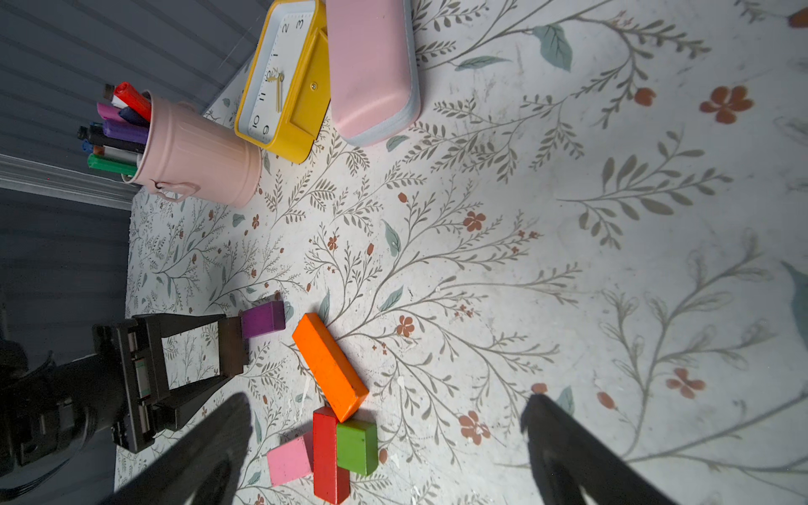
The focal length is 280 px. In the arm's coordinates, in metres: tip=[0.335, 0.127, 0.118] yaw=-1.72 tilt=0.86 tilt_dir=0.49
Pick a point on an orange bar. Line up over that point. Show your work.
Orange bar: at (338, 379)
Spot straight below the gripper: (488, 360)
Error right in the image: about -0.120 m
Error up in the image: about -0.024 m
Image right, in the arm's axes = (cos(yaw), sin(yaw)) = (cos(-1.72), sin(-1.72)) = (-0.149, -0.989)
Image up, in the arm's axes = (-sin(yaw), cos(yaw)) = (0.989, -0.149)
Move = error right * image right + error up * image up = -0.120 * (-0.149, -0.989) + (-0.024) * (0.989, -0.149) = (-0.006, 0.122) m
Target = tip + move = (0.335, 0.127) + (-0.006, 0.122) = (0.329, 0.249) m
Distance to move = sqrt((-0.006)^2 + 0.122^2) = 0.122 m
Lined up to begin with (within 0.02 m)? 0.122 >= 0.02, so no
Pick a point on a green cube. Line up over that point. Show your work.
Green cube: at (357, 439)
Spot straight below the gripper: (488, 360)
Error right in the image: about -0.098 m
Error up in the image: about -0.061 m
Image right, in the arm's axes = (cos(yaw), sin(yaw)) = (cos(-1.72), sin(-1.72)) = (-0.149, -0.989)
Image up, in the arm's axes = (-sin(yaw), cos(yaw)) = (0.989, -0.149)
Move = error right * image right + error up * image up = -0.098 * (-0.149, -0.989) + (-0.061) * (0.989, -0.149) = (-0.046, 0.106) m
Target = tip + move = (0.335, 0.127) + (-0.046, 0.106) = (0.289, 0.233) m
Distance to move = sqrt((-0.046)^2 + 0.106^2) = 0.116 m
Lined up to begin with (within 0.02 m)? 0.116 >= 0.02, so no
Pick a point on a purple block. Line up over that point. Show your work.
Purple block: at (262, 320)
Spot straight below the gripper: (488, 360)
Error right in the image: about -0.234 m
Error up in the image: about 0.017 m
Image right, in the arm's axes = (cos(yaw), sin(yaw)) = (cos(-1.72), sin(-1.72)) = (-0.149, -0.989)
Image up, in the arm's axes = (-sin(yaw), cos(yaw)) = (0.989, -0.149)
Move = error right * image right + error up * image up = -0.234 * (-0.149, -0.989) + 0.017 * (0.989, -0.149) = (0.052, 0.229) m
Target = tip + move = (0.335, 0.127) + (0.052, 0.229) = (0.387, 0.356) m
Distance to move = sqrt(0.052^2 + 0.229^2) = 0.235 m
Lined up to begin with (within 0.02 m)? 0.235 >= 0.02, so no
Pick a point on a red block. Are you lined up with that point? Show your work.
Red block: at (332, 479)
Spot straight below the gripper: (488, 360)
Error right in the image: about -0.125 m
Error up in the image: about -0.096 m
Image right, in the arm's axes = (cos(yaw), sin(yaw)) = (cos(-1.72), sin(-1.72)) = (-0.149, -0.989)
Image up, in the arm's axes = (-sin(yaw), cos(yaw)) = (0.989, -0.149)
Move = error right * image right + error up * image up = -0.125 * (-0.149, -0.989) + (-0.096) * (0.989, -0.149) = (-0.076, 0.138) m
Target = tip + move = (0.335, 0.127) + (-0.076, 0.138) = (0.259, 0.265) m
Distance to move = sqrt((-0.076)^2 + 0.138^2) = 0.158 m
Lined up (within 0.02 m)? 0.158 >= 0.02, so no
